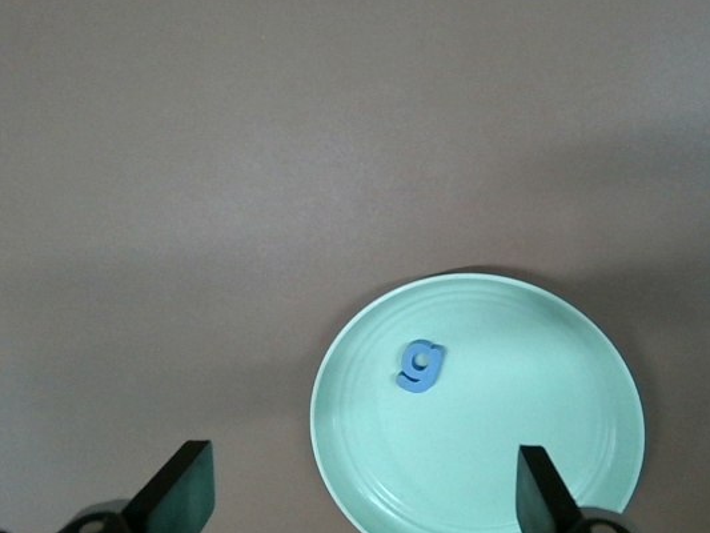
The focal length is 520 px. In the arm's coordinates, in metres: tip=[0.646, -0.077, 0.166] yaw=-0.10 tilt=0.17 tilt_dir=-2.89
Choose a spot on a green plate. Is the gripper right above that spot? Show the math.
Green plate: at (416, 465)
Where the gripper would land: (424, 334)
Offset right in the picture ~ -0.007 m
Offset up in the picture ~ -0.091 m
Picture right, in the arm's axes = (cos(yaw), sin(yaw)) = (cos(-0.10), sin(-0.10)) = (0.995, -0.100)
Picture up, in the arm's axes = (-sin(yaw), cos(yaw)) = (0.100, 0.995)
Move = offset right * picture right + offset up * picture up = -0.007 * (0.995, -0.100) + (-0.091) * (0.100, 0.995) = (-0.016, -0.090) m
New position = tip + move = (0.646, -0.077) + (-0.016, -0.090) = (0.630, -0.167) m
Distance to move = sqrt((-0.016)**2 + (-0.090)**2) = 0.091 m
Lined up (within 0.02 m)? 0.091 >= 0.02, so no
